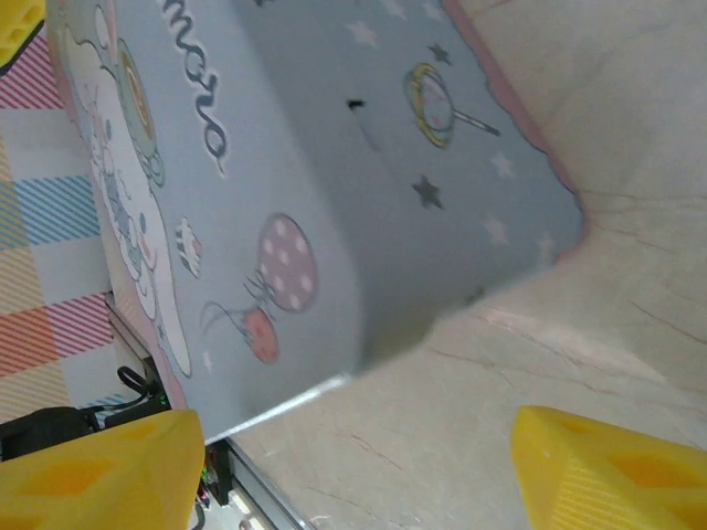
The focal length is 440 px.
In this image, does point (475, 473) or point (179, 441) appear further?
point (475, 473)

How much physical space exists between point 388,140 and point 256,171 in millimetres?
23

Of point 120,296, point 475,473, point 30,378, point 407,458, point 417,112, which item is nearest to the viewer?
point 417,112

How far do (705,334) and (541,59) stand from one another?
0.235 feet

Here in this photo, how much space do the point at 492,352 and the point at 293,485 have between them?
0.195m

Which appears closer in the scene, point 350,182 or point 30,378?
point 350,182

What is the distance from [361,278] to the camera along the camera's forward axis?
61 millimetres

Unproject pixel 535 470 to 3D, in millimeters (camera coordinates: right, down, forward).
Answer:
(36, 39, 83)

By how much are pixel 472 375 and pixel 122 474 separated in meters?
0.107

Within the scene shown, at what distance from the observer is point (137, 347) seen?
1.817 ft

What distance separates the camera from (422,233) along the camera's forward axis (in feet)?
0.229

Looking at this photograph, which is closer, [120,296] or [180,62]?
[180,62]

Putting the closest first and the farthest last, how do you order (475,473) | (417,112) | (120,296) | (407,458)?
(417,112)
(475,473)
(407,458)
(120,296)

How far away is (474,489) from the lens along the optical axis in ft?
0.501

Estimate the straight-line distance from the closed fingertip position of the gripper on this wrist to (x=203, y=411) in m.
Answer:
0.055

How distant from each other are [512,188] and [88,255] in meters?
0.687

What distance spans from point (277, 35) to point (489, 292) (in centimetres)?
5.7

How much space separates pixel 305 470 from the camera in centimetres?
25.5

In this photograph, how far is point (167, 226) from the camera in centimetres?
11.3

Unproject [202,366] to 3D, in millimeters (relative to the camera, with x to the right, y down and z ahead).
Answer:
(-39, 27, 117)

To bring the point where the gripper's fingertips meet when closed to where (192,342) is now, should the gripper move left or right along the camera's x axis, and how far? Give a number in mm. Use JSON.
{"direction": "left", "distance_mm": 44}

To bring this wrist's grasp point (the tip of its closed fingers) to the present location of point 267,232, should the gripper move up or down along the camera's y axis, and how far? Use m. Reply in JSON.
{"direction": "up", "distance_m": 0.041}

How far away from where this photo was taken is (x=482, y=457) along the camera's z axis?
14.6cm

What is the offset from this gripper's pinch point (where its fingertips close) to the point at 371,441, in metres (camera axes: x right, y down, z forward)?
(0.009, 0.044, 0.102)

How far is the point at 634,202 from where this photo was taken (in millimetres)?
96

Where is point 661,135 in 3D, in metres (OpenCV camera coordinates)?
(0.065, -0.027, 0.089)

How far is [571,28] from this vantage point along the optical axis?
0.097 meters
